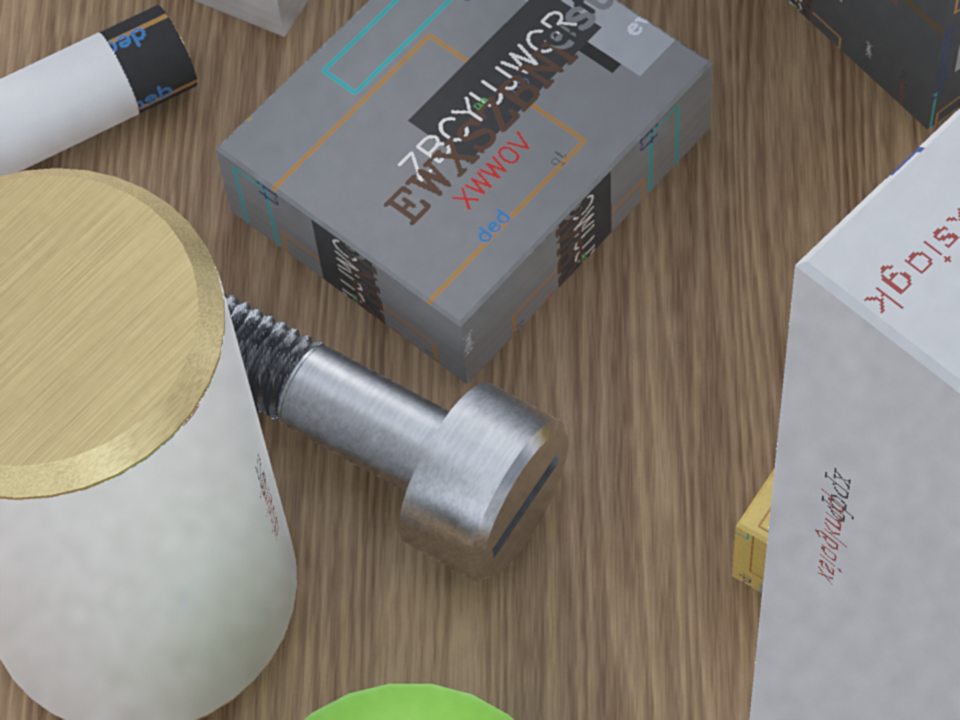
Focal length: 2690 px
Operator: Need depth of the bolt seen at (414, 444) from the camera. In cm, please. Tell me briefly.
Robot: Estimated at 55.8 centimetres.
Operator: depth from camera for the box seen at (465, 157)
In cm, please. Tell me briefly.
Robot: Maybe 59.2 centimetres.
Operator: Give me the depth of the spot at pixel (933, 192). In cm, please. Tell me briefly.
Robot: That's 27.0 centimetres.
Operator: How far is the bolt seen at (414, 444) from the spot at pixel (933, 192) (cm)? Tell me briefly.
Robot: Just about 29.6 centimetres.
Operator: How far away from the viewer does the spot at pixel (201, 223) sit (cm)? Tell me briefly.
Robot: Roughly 62.0 centimetres from the viewpoint.
